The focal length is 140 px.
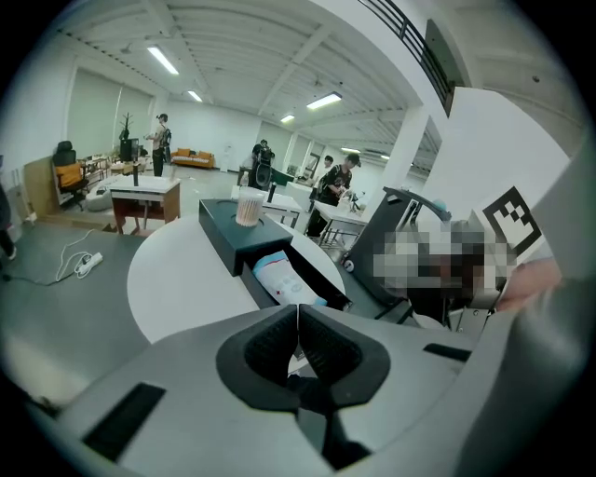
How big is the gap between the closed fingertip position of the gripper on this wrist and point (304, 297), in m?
0.134

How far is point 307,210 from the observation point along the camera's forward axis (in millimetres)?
4208

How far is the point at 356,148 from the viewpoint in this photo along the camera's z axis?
17.850 feet

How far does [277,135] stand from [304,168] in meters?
1.819

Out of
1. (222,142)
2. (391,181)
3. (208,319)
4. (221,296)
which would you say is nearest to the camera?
(208,319)

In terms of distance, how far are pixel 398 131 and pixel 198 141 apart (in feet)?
22.296

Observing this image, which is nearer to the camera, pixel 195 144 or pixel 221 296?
pixel 221 296

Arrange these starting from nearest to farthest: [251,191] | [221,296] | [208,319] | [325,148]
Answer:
[208,319], [221,296], [251,191], [325,148]

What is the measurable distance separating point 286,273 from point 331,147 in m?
6.902

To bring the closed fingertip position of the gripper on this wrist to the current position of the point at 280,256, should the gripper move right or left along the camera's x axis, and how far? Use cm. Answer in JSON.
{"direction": "left", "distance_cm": 4.8}

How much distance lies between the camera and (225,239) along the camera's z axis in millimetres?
256

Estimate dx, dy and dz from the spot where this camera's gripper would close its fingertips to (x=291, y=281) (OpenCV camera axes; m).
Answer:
(-0.020, 0.028, 0.138)

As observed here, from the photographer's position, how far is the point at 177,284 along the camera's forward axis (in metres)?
0.201

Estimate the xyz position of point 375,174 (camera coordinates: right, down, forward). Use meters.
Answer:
(3.457, -2.783, 5.627)

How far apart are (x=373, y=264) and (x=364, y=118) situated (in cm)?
349.6

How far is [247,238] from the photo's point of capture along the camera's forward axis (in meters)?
0.276

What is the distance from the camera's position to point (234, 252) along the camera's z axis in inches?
9.50

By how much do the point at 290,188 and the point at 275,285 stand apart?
13.985 ft

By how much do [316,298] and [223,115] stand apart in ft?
22.181

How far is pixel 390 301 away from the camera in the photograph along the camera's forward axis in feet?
4.143

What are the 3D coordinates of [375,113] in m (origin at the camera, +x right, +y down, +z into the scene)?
(1.726, -2.772, 2.343)

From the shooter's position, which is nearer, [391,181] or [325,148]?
[391,181]

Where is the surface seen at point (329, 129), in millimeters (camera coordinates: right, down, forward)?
(1171, -4152, 4642)

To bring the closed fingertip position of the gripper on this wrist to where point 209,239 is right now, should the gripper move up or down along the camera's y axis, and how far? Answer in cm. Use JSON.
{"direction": "up", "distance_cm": 4.4}

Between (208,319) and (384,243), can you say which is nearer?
(208,319)

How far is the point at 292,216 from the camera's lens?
4.871 feet

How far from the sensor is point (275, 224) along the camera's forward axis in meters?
0.370
